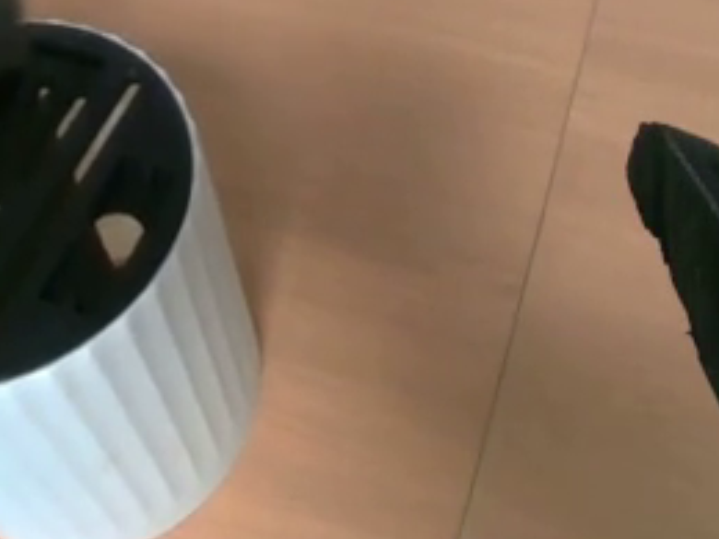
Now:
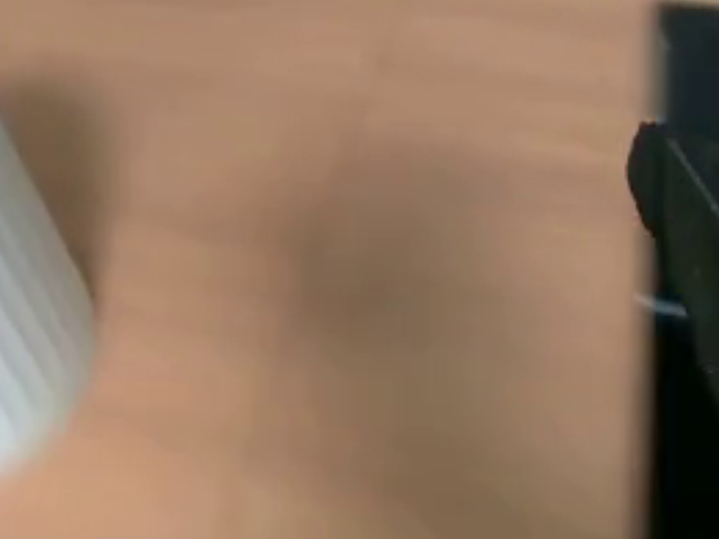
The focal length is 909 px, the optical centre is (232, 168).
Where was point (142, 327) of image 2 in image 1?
[314, 359]
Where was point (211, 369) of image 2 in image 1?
[399, 418]
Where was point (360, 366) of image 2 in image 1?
[580, 431]
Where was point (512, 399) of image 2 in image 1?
out of view
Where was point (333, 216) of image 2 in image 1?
[541, 239]
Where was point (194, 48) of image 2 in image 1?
[365, 13]
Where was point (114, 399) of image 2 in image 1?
[284, 447]
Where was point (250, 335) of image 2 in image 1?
[444, 381]
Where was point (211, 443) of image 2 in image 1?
[402, 512]
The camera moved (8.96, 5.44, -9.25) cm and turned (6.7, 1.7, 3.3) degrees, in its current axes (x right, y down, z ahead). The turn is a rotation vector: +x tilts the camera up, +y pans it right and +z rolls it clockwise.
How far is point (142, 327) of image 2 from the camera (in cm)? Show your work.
In image 1: (314, 359)
Lens distortion: small
With the camera's turn undone = (314, 359) rotated by (-6.7, -1.7, -3.3) degrees = (303, 468)
Disparity in x = 303 - 142 = 161 px
Pixels from centre = 303 - 232 = 71 px
Depth = (focal length * move right - pixels from centre * move ahead) / disparity = (909 * 8.96 - 71 * (-9.25)) / 161 = (8144.64 - (-656.75)) / 161 = 8801.39 / 161 = 54.7 cm
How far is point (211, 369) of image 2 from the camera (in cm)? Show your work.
In image 1: (399, 418)
Lens distortion: small
With the camera's turn undone = (399, 418) rotated by (-6.7, -1.7, -3.3) degrees = (395, 525)
Disparity in x = 395 - 211 = 184 px
Pixels from centre = 395 - 232 = 163 px
Depth = (focal length * move right - pixels from centre * move ahead) / disparity = (909 * 8.96 - 163 * (-9.25)) / 184 = (8144.64 - (-1507.75)) / 184 = 9652.39 / 184 = 52.5 cm
